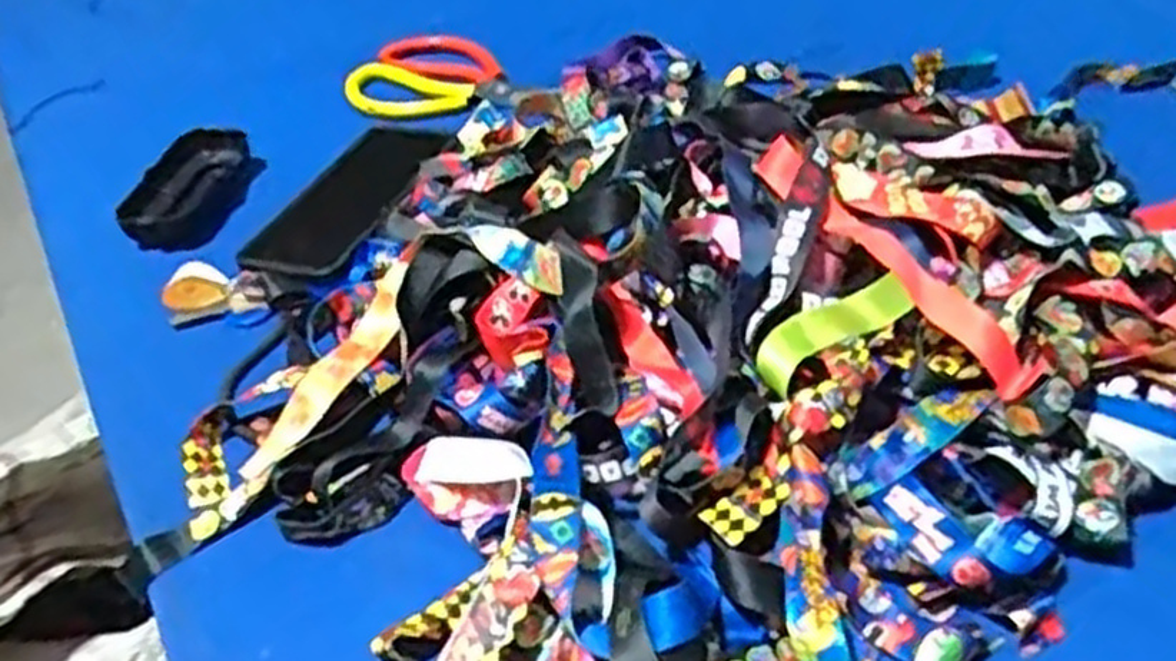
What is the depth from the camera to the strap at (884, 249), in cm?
51.1
